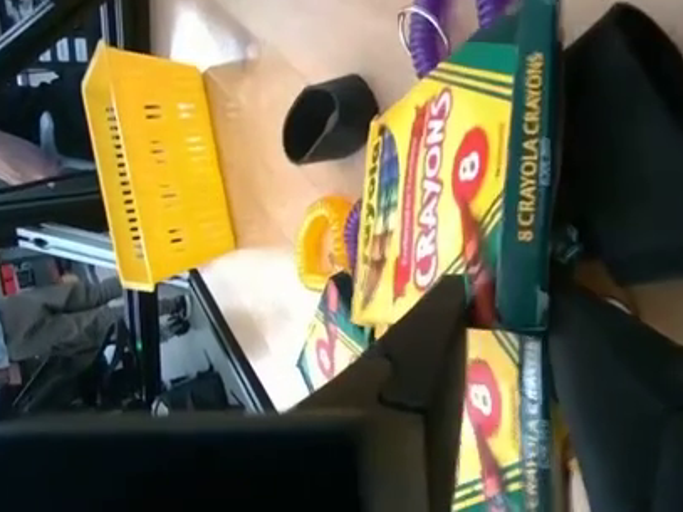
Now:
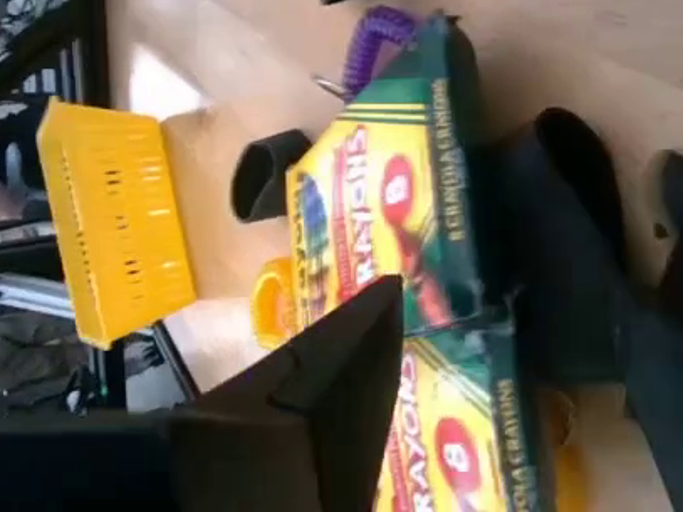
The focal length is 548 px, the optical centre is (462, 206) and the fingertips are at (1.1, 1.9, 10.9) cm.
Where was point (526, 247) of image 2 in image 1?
[601, 152]
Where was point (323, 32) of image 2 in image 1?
out of view
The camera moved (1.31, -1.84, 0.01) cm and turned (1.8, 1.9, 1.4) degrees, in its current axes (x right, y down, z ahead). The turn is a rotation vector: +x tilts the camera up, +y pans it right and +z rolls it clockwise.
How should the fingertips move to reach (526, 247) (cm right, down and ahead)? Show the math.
Match in image 1: (601, 152)
Lens distortion: small
With the camera's turn undone = (601, 152) rotated by (-1.8, -1.9, -1.4) degrees = (580, 167)
Parallax in y = 167 - 247 = -80 px
Pixels from centre = 167 - 206 = -39 px
Depth = (focal length * move down - pixels from centre * move ahead) / parallax = (548 * (-1.84) - (-39) * 0.01) / (-80) = (-1008.32 - (-0.39)) / (-80) = -1007.93 / (-80) = 12.6 cm
Right of the camera = (x - centre x) * depth / focal length = (526 - 462) * 12.6 / 548 = 1.5 cm
Down from the camera = (y - centre y) * depth / focal length = (247 - 206) * 12.6 / 548 = 0.9 cm
Offset = (right, down, depth) - fingertips = (1.5, 0.9, 12.6) - (1.1, 1.9, 10.9) = (0.4, -1.0, 1.7) cm
Between the fingers? no
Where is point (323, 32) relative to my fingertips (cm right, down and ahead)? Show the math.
Match in image 1: out of view, so can't triangulate
Depth by eye ≈ 20.5 cm
Right of the camera = (x - centre x) * depth / focal length = (323 - 462) * 20.5 / 548 = -5.2 cm
Down from the camera = (y - centre y) * depth / focal length = (32 - 206) * 20.5 / 548 = -6.5 cm
Offset = (right, down, depth) - fingertips = (-5.2, -6.5, 20.5) - (1.1, 1.9, 10.9) = (-6.3, -8.4, 9.6) cm
Between the fingers? no
